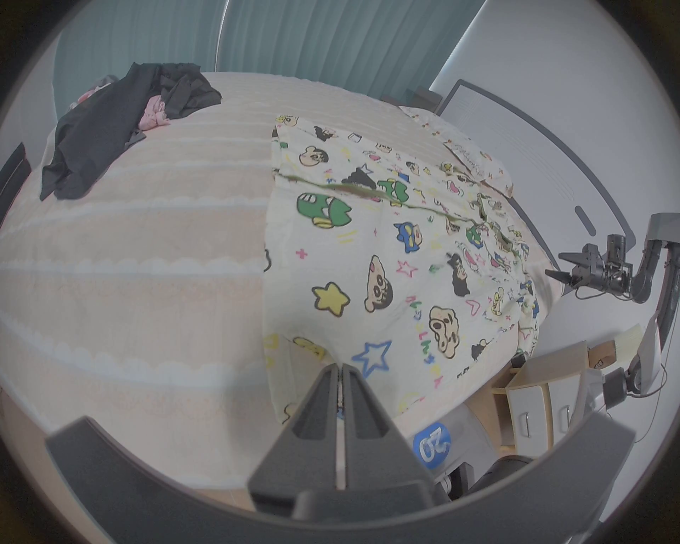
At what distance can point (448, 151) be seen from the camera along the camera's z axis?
64.4cm

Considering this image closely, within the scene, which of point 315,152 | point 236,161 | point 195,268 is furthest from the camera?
point 315,152

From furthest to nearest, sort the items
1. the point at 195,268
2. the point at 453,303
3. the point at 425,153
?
1. the point at 425,153
2. the point at 453,303
3. the point at 195,268

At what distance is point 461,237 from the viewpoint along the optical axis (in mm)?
255

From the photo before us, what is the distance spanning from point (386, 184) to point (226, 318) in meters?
0.26

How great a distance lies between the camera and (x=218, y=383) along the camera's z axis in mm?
86

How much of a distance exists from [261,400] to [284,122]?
396 mm

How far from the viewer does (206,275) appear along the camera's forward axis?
0.12 metres

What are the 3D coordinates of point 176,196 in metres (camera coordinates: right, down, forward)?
(-0.165, -0.076, 0.140)

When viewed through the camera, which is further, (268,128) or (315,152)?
(268,128)

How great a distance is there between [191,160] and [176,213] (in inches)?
4.04

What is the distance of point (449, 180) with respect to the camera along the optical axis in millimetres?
362

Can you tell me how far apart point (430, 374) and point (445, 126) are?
1.11m

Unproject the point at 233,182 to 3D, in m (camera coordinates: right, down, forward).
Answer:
(-0.116, -0.099, 0.172)

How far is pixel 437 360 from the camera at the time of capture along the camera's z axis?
0.12 metres

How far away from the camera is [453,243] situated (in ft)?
0.77

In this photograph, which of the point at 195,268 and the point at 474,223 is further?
the point at 474,223

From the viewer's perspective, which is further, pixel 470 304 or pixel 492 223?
pixel 492 223

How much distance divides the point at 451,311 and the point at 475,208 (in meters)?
0.32

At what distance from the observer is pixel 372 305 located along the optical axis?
5.18 inches

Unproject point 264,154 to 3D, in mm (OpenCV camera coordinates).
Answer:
(-101, -159, 213)

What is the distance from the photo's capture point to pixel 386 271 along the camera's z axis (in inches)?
6.49

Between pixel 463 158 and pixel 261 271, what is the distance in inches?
34.94
